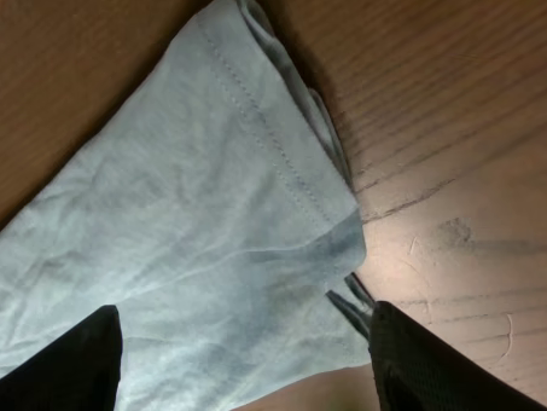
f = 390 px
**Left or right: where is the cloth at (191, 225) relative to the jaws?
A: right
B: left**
B: left

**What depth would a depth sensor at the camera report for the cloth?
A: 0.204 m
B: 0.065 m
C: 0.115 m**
A: 0.204 m

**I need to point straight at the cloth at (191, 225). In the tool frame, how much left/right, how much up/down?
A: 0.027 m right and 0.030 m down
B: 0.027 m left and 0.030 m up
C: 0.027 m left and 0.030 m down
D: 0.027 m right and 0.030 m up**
C: 0.027 m left and 0.030 m down

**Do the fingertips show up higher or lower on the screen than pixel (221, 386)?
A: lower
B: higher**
B: higher

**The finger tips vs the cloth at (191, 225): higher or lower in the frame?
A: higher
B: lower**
B: lower

